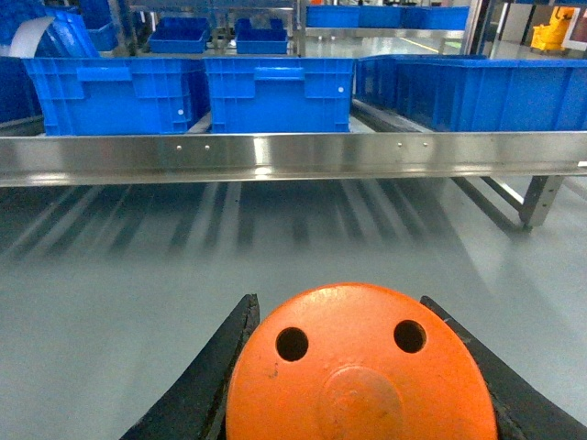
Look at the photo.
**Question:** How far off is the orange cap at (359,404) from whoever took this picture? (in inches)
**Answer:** 2.4

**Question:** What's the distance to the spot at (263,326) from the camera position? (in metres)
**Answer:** 0.071

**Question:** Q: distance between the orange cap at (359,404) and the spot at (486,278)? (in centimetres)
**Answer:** 101.7

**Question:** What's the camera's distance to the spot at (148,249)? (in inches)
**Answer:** 41.2

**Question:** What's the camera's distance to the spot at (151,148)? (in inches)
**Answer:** 29.4

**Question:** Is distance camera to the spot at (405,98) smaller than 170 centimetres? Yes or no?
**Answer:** yes

